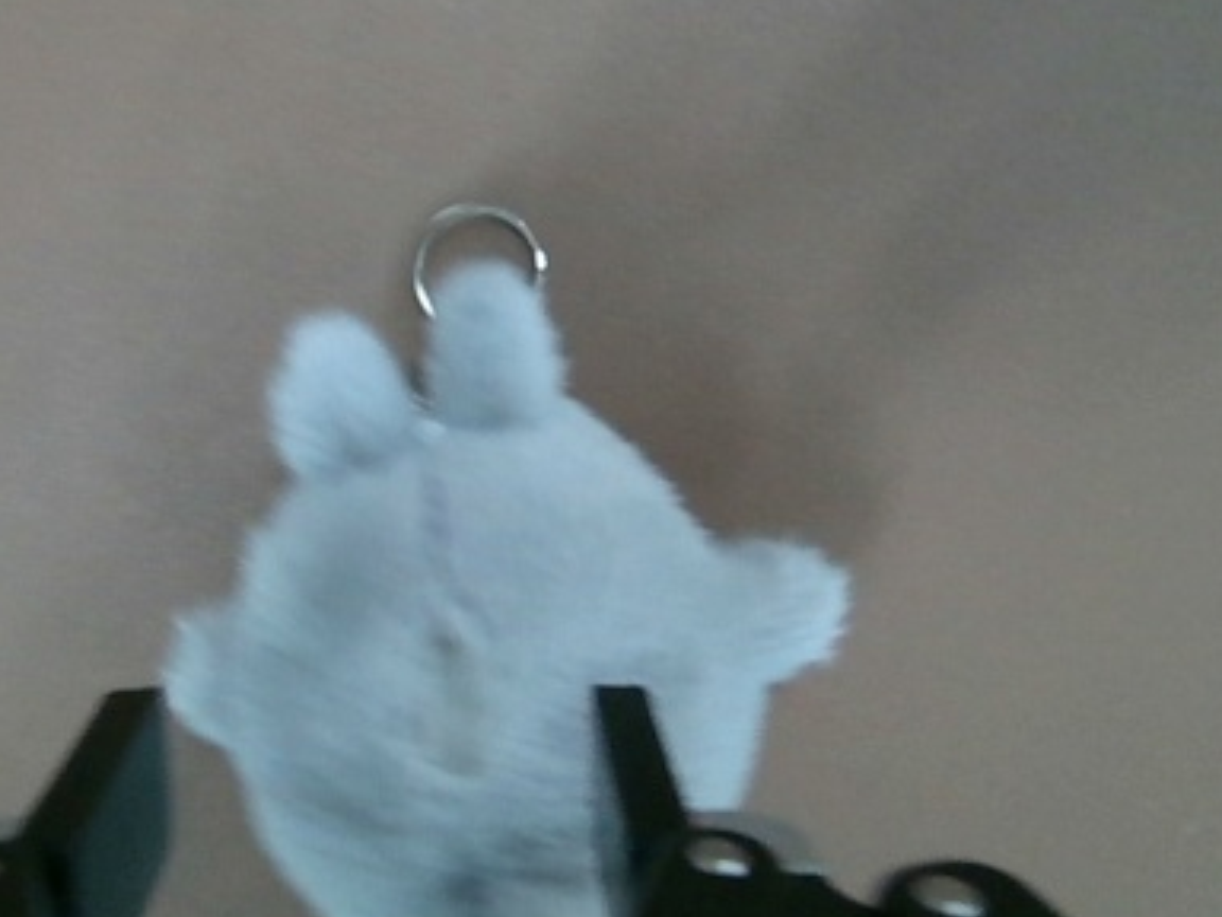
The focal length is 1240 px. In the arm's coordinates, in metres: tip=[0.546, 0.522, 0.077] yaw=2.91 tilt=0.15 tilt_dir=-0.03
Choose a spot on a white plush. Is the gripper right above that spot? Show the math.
White plush: at (482, 609)
Where the gripper would land: (396, 689)
Gap right in the image ≈ 0.012 m
Gap up in the image ≈ 0.011 m
Image right, in the arm's axes = (cos(yaw), sin(yaw)) = (cos(2.91), sin(2.91)) = (-0.973, 0.230)
Image up, in the arm's axes = (-sin(yaw), cos(yaw)) = (-0.230, -0.973)
Move = gap right * image right + gap up * image up = 0.012 * (-0.973, 0.230) + 0.011 * (-0.230, -0.973) = (-0.014, -0.008) m
Target = tip + move = (0.546, 0.522) + (-0.014, -0.008) = (0.532, 0.514) m
Distance to move = sqrt((-0.014)^2 + (-0.008)^2) = 0.016 m
Lined up (within 0.02 m)? 0.016 < 0.02, so yes
